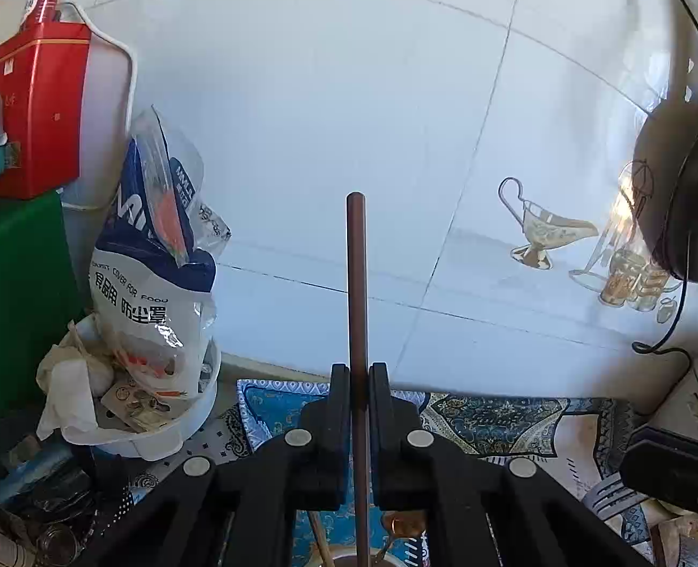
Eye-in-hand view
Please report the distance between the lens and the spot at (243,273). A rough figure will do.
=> 34 cm.
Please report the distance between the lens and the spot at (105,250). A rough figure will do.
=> 21 cm.
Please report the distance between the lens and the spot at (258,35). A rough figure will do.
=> 22 cm.
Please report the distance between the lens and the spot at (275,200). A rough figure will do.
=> 30 cm.
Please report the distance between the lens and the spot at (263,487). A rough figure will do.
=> 6 cm.
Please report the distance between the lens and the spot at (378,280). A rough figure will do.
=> 33 cm.
